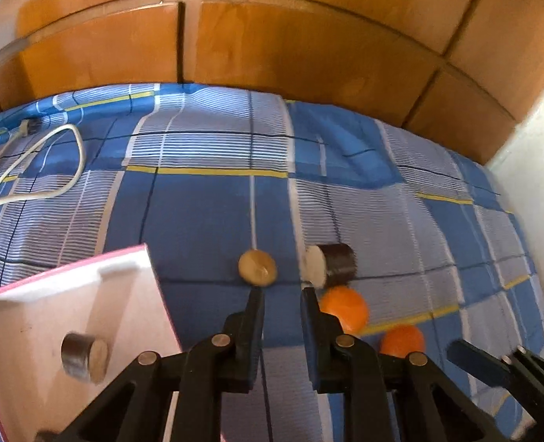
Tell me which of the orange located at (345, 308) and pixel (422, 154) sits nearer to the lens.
The orange located at (345, 308)

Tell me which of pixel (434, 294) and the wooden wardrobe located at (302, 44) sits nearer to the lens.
Pixel (434, 294)

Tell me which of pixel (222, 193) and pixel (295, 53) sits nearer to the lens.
Pixel (222, 193)

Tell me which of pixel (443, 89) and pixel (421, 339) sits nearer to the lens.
Pixel (421, 339)

